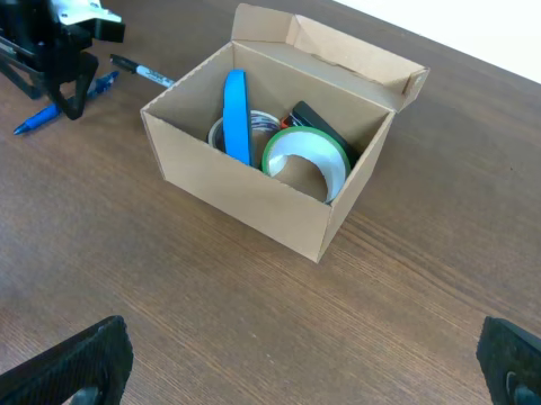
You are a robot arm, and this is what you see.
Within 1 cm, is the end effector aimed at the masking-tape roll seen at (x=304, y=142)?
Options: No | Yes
No
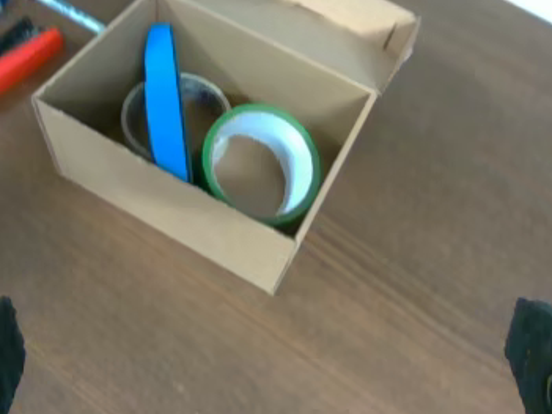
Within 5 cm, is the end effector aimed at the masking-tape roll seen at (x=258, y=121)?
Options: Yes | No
No
